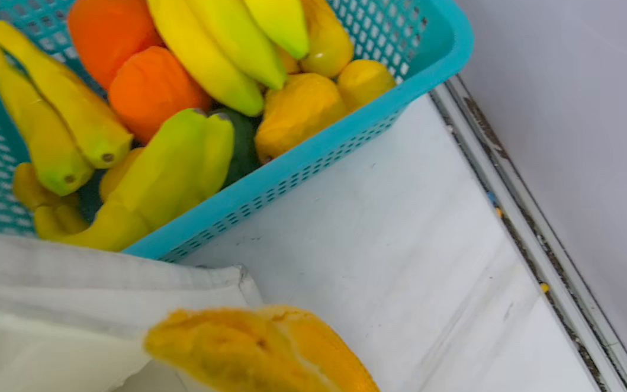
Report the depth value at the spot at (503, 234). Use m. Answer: 0.326 meters.
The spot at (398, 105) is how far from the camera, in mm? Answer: 251 millimeters.
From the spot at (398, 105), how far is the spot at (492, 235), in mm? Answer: 150 millimeters.
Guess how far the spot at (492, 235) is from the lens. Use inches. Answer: 12.8 inches.
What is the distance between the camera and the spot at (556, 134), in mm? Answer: 327 millimeters.
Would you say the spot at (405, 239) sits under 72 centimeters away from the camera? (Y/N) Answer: Y.
